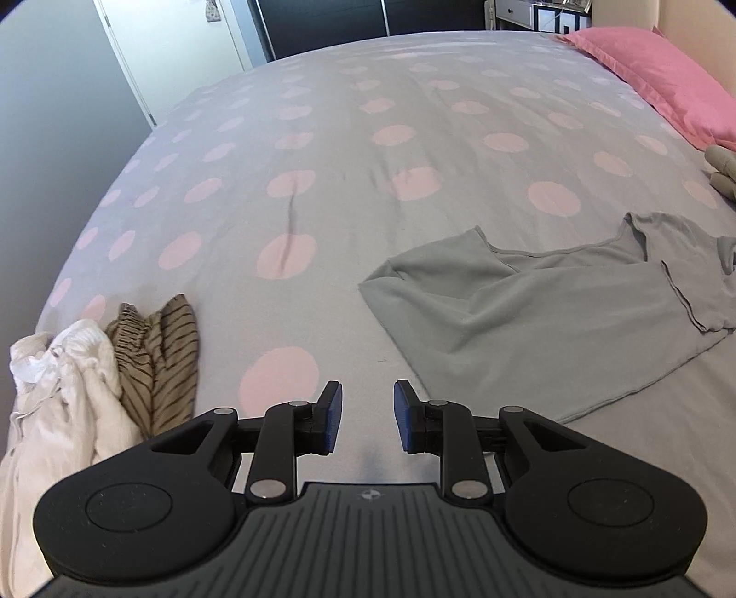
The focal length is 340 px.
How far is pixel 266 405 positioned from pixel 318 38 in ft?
7.530

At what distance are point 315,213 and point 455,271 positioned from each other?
200mm

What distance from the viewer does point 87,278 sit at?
1.476ft

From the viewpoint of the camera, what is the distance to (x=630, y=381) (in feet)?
0.743

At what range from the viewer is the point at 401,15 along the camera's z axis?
158.8 centimetres

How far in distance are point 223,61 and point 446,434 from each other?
2483 millimetres

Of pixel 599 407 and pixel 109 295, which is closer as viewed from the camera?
pixel 599 407

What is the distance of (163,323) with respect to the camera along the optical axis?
319mm

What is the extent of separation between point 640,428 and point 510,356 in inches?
5.36

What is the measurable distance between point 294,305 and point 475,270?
0.176m

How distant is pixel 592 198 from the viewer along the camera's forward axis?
0.369 metres

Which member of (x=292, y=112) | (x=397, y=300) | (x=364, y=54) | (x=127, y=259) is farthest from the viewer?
(x=364, y=54)

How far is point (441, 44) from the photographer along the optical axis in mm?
892

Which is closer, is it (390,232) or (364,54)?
(390,232)

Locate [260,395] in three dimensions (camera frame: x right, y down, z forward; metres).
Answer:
(-0.096, 0.078, 0.280)

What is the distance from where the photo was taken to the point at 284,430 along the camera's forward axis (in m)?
0.084

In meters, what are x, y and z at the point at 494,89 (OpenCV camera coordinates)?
(0.270, -0.475, 0.608)

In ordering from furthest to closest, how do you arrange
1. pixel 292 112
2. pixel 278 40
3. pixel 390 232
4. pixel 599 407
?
pixel 278 40 → pixel 292 112 → pixel 390 232 → pixel 599 407

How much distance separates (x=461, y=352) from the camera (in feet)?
0.907

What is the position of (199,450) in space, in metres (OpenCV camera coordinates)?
(-0.040, 0.034, 0.068)

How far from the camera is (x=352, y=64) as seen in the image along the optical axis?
0.838m

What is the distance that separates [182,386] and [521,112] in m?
0.685

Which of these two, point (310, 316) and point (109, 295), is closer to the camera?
point (310, 316)
